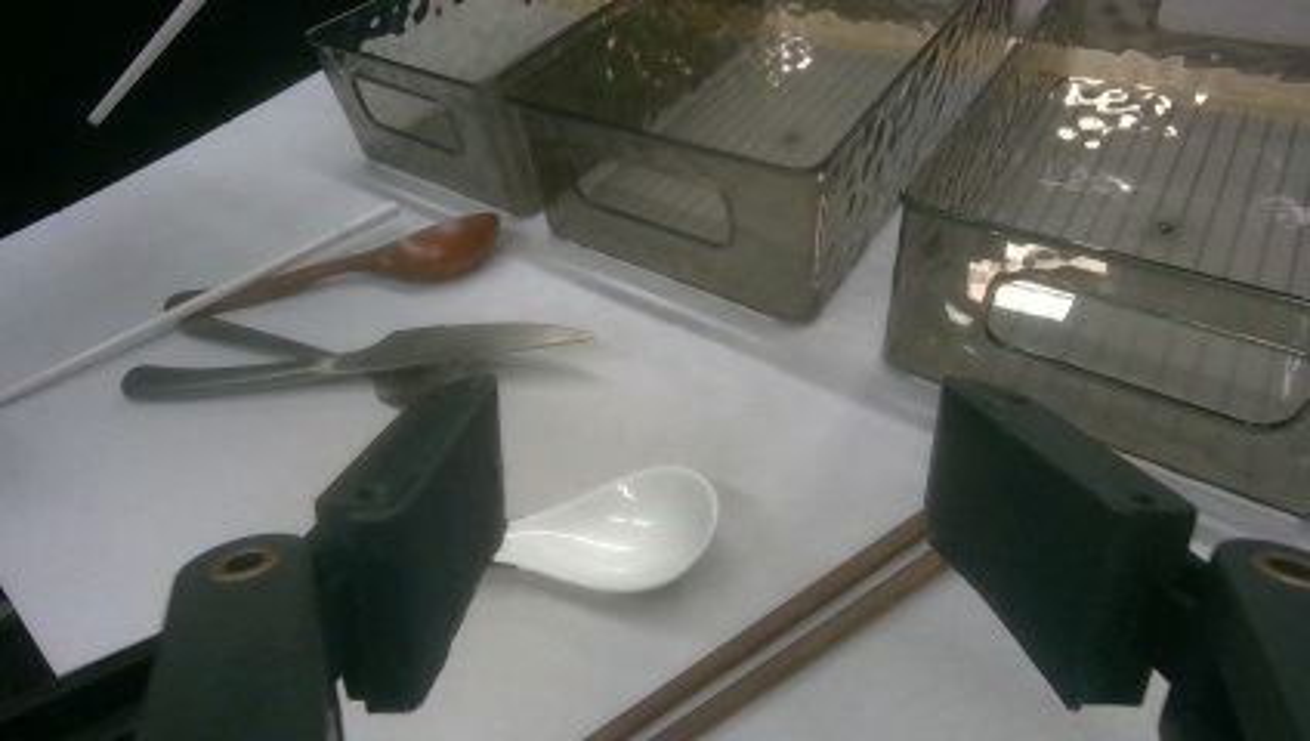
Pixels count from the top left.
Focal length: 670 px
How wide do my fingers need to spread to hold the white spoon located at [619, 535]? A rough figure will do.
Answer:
Approximately 4 centimetres
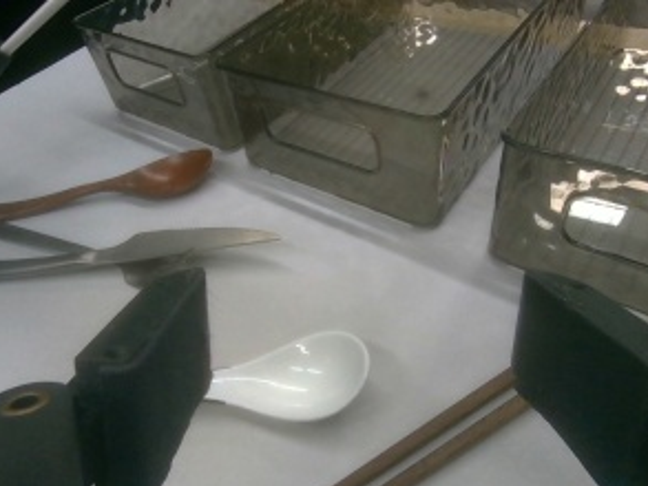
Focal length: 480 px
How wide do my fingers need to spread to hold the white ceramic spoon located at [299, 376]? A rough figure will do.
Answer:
Approximately 4 centimetres
